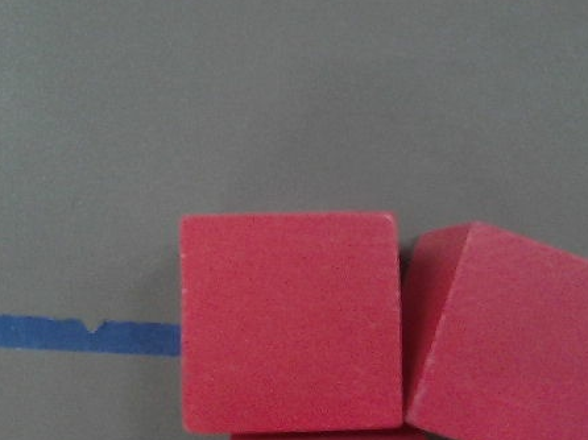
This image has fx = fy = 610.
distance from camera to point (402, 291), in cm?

About 18.2 centimetres

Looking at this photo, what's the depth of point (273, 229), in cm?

About 14.1 centimetres

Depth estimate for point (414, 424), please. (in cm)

About 14.0 centimetres

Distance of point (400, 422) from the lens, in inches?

About 5.5 inches

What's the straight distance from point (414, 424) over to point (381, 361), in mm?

About 17 millimetres

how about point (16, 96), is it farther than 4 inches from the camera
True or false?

True

